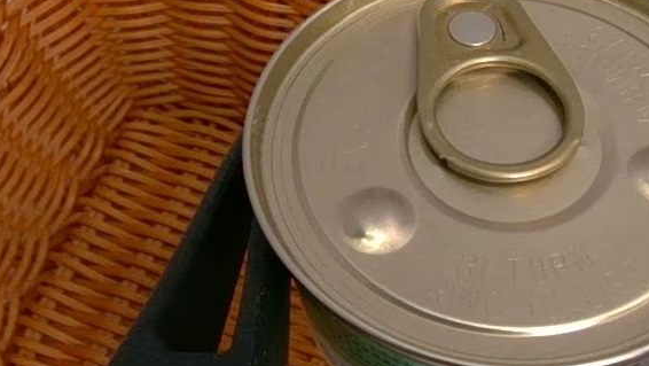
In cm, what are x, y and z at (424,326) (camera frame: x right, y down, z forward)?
(1.2, 1.6, 8.4)

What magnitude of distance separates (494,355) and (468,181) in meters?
0.022

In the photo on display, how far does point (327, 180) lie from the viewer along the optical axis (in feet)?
0.315

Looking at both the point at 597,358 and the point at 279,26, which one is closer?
the point at 597,358

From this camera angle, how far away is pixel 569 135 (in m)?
0.091

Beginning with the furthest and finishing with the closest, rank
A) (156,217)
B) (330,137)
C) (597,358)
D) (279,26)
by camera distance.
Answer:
1. (156,217)
2. (279,26)
3. (330,137)
4. (597,358)

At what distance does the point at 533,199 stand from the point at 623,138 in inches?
0.63

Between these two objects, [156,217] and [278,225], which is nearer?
[278,225]

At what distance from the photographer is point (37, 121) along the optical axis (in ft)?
0.850

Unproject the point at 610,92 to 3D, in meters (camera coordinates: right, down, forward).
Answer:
(0.040, -0.013, 0.098)

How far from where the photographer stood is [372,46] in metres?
0.107

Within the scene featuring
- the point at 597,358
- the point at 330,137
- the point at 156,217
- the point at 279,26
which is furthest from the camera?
the point at 156,217

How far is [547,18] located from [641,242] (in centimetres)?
3.8

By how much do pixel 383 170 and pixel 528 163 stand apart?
0.018m

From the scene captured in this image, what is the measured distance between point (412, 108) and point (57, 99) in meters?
0.194

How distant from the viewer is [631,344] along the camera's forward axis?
80mm

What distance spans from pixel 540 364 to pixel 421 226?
0.022 metres

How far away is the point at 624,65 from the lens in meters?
0.101

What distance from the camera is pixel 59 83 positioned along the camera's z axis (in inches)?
10.42

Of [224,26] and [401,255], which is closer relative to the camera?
[401,255]

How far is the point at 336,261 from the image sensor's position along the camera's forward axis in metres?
0.090

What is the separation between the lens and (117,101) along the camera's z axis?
0.949ft

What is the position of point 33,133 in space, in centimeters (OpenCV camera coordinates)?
(-9.4, -1.7, 25.7)
